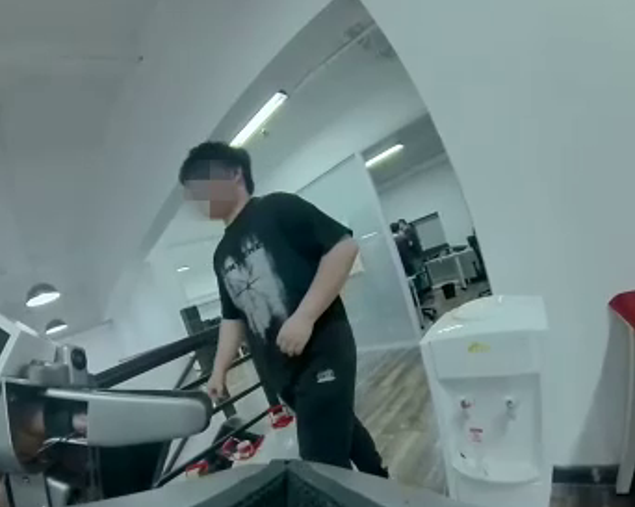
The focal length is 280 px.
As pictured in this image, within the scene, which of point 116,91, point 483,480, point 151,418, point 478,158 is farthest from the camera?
point 116,91

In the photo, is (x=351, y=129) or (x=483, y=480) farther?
(x=351, y=129)

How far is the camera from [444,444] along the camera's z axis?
626 millimetres

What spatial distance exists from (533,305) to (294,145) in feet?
11.512

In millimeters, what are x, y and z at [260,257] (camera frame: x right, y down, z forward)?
(-173, 8, 857)

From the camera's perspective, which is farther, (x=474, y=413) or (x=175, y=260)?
(x=175, y=260)

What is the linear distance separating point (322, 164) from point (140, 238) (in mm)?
2260

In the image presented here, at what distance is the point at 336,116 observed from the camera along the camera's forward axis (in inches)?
128.75

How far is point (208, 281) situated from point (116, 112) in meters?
2.687

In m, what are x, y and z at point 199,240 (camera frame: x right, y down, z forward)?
(-1.864, -0.259, 4.299)

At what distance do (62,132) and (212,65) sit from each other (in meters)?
2.050

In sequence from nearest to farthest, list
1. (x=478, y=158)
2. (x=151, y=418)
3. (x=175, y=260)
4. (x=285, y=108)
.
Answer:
(x=151, y=418) → (x=478, y=158) → (x=285, y=108) → (x=175, y=260)

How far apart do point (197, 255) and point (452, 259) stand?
14.689 feet

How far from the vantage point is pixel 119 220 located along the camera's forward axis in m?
2.815

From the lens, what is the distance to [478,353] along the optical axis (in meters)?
0.563

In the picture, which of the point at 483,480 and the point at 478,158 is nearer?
the point at 483,480

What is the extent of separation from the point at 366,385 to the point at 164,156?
2.671 m

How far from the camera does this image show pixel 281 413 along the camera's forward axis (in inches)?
46.51

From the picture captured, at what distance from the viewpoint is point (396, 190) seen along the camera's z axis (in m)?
5.760

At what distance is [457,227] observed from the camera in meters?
5.256

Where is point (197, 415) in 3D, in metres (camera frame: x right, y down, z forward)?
(-0.078, 0.103, 0.151)

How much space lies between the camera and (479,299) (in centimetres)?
76.0

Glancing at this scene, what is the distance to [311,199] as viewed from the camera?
375.5 centimetres
